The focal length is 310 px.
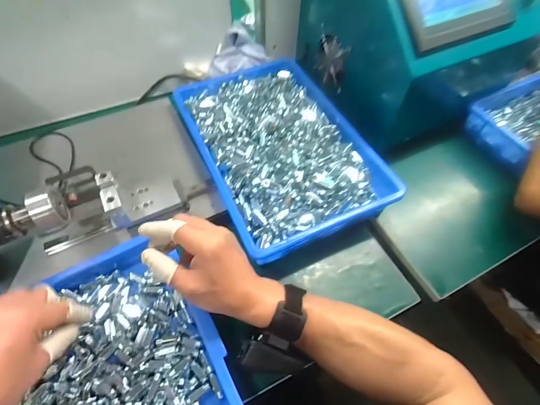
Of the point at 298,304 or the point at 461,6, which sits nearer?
the point at 298,304

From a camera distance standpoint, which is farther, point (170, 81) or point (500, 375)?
point (500, 375)

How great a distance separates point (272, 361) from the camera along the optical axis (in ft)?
1.11

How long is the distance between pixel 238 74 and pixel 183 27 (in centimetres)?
12.6

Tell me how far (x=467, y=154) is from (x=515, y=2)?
23.9 cm

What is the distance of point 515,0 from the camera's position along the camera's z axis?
479 mm

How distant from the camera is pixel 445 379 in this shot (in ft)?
1.04

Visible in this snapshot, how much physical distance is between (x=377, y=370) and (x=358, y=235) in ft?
0.65

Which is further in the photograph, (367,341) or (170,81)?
(170,81)

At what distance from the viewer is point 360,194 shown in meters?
0.47

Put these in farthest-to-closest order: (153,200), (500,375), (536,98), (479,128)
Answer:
(500,375) → (536,98) → (479,128) → (153,200)

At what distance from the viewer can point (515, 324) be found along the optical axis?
2.287 ft

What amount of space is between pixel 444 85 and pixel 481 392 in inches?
20.54

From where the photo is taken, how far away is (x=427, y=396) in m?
0.32

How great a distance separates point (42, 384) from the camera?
0.34m

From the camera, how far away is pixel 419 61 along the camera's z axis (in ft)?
1.40

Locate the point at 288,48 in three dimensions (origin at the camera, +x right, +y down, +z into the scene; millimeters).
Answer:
(38, -321, 644)

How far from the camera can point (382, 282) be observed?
423 millimetres

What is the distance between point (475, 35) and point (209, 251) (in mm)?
490

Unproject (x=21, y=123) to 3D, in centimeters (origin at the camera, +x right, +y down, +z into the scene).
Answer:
(-43.8, -14.0, 54.8)

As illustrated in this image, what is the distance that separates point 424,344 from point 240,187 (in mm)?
308

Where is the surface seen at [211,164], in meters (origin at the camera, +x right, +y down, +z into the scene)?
(-0.088, -0.058, 0.470)

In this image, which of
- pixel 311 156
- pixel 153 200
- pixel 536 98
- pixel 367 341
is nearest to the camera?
pixel 367 341
